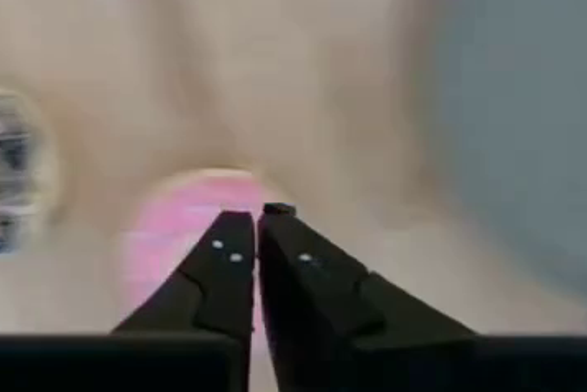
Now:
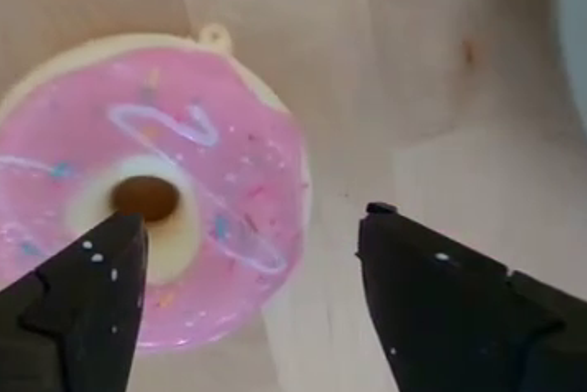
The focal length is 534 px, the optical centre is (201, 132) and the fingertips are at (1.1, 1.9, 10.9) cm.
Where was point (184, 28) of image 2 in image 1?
[237, 165]
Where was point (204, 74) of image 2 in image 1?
[246, 187]
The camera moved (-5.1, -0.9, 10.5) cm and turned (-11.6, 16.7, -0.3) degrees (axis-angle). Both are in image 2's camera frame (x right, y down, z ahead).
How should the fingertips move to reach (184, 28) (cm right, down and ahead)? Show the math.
Same point in image 1: (237, 165)
Lens distortion: small
With the camera's turn undone = (237, 165) rotated by (11.6, -16.7, 0.3) degrees = (78, 55)
Shift in x = 78 - 184 = -106 px
Pixels from centre = 78 - 201 = -123 px
Depth = (focal length * move right - pixels from centre * move ahead) / shift = (534 * (-5.1) - (-123) * 10.5) / (-106) = (-2723.4 - (-1291.5)) / (-106) = -1431.9 / (-106) = 13.5 cm
Right of the camera = (x - centre x) * depth / focal length = (184 - 201) * 13.5 / 534 = -0.4 cm
Down from the camera = (y - centre y) * depth / focal length = (28 - 132) * 13.5 / 534 = -2.6 cm
Offset = (right, down, depth) - fingertips = (-0.4, -2.6, 13.5) - (1.1, 1.9, 10.9) = (-1.5, -4.5, 2.6) cm
Between the fingers? no
